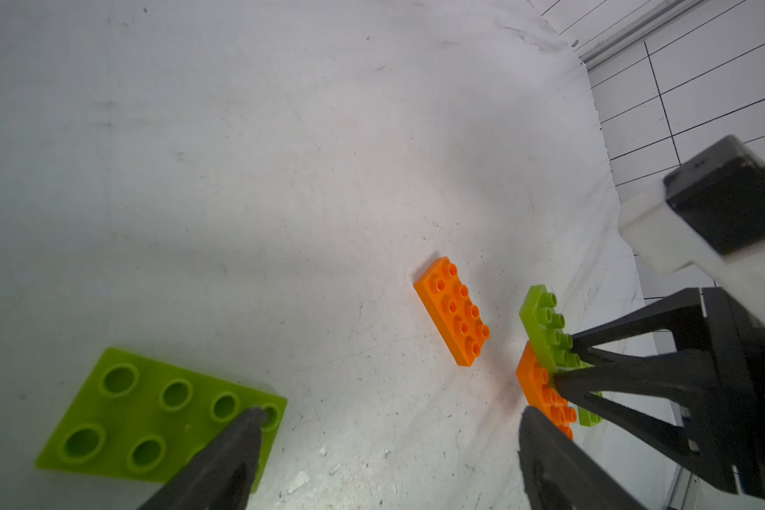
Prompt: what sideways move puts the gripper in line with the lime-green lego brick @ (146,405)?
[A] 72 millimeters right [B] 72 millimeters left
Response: [B]

